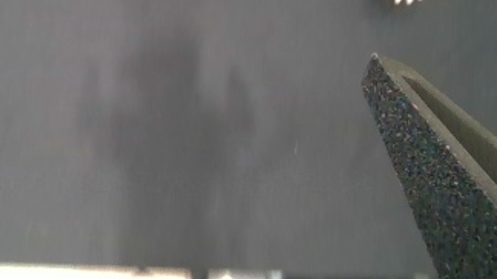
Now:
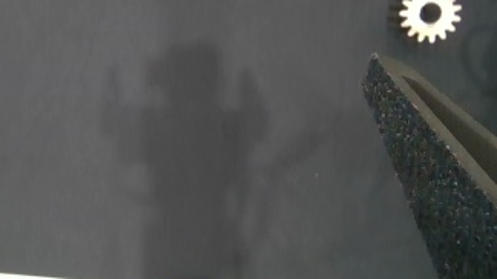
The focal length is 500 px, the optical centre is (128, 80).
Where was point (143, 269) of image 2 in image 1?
[123, 253]
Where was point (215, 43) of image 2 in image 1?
[185, 13]
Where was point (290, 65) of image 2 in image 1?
[264, 33]
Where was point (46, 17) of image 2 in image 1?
out of view
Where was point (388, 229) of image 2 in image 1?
[372, 200]
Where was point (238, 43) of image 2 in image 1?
[209, 12]
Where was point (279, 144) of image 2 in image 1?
[256, 117]
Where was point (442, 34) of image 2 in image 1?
out of view
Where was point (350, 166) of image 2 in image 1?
[330, 136]
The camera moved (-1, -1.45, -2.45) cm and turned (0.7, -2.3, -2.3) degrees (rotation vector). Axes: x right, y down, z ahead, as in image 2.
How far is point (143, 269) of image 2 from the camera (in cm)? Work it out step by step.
Same point in image 1: (123, 253)
Lens distortion: small
With the camera's turn undone = (123, 253) rotated by (-0.7, 2.3, 2.3) degrees = (136, 260)
Disparity in y = 260 − 269 = -9 px, too small to triangulate
Estimated depth ≈ 43.1 cm
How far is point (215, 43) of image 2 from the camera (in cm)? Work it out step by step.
Same point in image 1: (185, 13)
Lens distortion: small
With the camera's turn undone = (185, 13) rotated by (-0.7, 2.3, 2.3) degrees = (208, 22)
Disparity in y = 22 − 43 = -21 px
Pixels from centre = 22 − 80 = -58 px
Depth = (focal length × move down − pixels from centre × move ahead) ÷ disparity = (500 × (-1.45) − (-58) × (-2.45)) ÷ (-21) = (-725 − 142.1) ÷ (-21) = -867.1 ÷ (-21) = 41.3 cm
